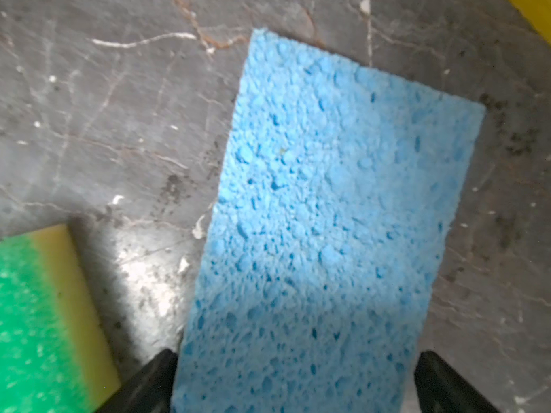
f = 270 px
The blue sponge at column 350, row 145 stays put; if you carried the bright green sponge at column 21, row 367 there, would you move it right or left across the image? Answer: right
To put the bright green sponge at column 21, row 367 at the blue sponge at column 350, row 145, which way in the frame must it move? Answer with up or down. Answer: up
